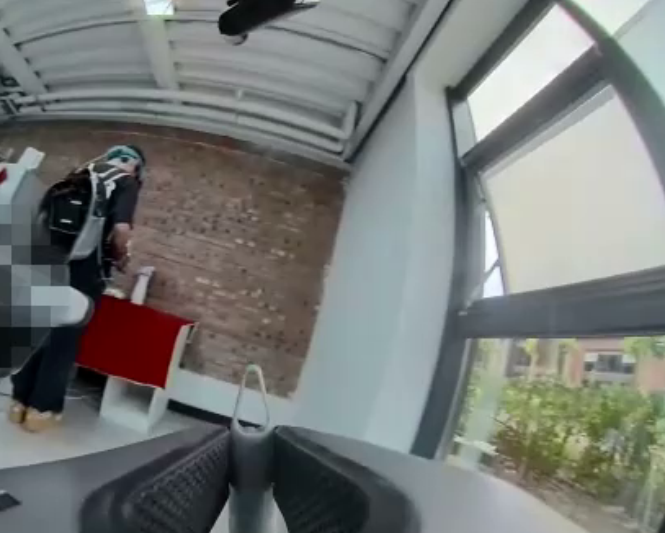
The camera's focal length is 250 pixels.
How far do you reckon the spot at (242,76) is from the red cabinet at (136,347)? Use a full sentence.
The red cabinet at (136,347) lies at a distance from the spot at (242,76) of about 2.45 metres.

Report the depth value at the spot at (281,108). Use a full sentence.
The camera sees the spot at (281,108) at a depth of 2.33 metres.

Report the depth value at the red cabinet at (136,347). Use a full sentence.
The red cabinet at (136,347) lies at roughly 1.01 metres from the camera.

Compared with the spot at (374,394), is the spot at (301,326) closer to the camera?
Nope

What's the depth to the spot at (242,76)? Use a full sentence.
Judging by eye, the spot at (242,76) is 1.96 metres from the camera.

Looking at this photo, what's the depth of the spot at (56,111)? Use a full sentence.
Along the camera's viewing axis, the spot at (56,111) is 1.48 metres out.

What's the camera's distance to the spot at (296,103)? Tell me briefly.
The spot at (296,103) is at a depth of 2.28 metres.

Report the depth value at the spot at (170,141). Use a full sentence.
The estimated depth of the spot at (170,141) from the camera is 2.02 metres.

